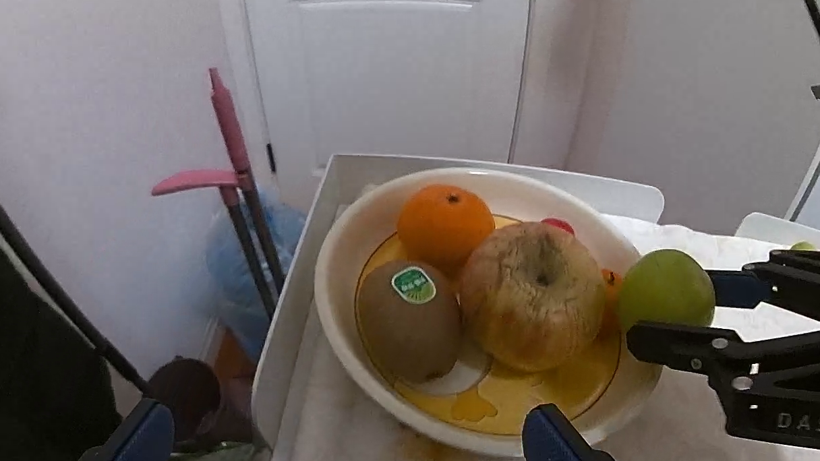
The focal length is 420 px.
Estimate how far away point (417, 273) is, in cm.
19.5
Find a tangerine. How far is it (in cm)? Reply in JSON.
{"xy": [444, 224], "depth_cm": 21.7}
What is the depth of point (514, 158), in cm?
115.9
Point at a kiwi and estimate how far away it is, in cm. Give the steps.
Position in the image: (406, 303)
Edge pixels: (397, 260), (423, 382)
Apparent size = √((423 - 397)² + (382 - 260)²) = 125 px
True size ≈ 5.9 cm
Distance = focal length × true size / apparent size = 420 × 5.9 / 125 = 19.8 cm
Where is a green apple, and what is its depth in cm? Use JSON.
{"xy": [665, 288], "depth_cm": 14.1}
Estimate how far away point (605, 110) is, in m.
0.834
